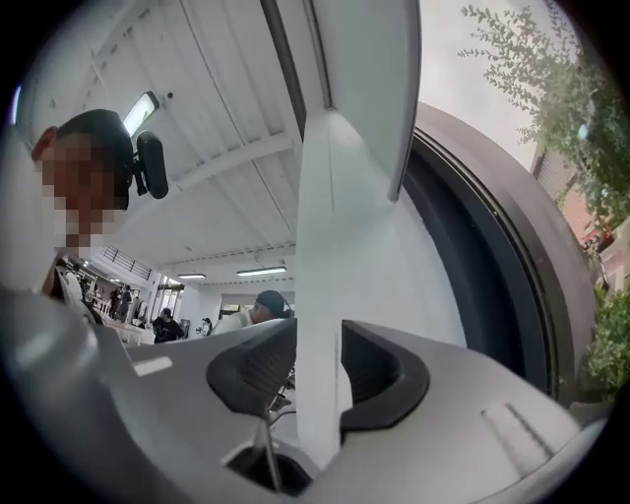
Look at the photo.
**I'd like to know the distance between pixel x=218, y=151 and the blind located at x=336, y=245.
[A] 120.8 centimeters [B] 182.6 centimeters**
B

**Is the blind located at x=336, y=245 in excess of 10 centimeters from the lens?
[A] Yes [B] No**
A

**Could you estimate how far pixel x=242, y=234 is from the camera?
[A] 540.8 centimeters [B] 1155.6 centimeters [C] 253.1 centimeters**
C

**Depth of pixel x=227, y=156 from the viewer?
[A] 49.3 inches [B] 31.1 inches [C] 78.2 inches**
A

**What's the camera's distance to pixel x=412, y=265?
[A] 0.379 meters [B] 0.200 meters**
B

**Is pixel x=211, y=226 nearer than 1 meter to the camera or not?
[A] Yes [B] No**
B

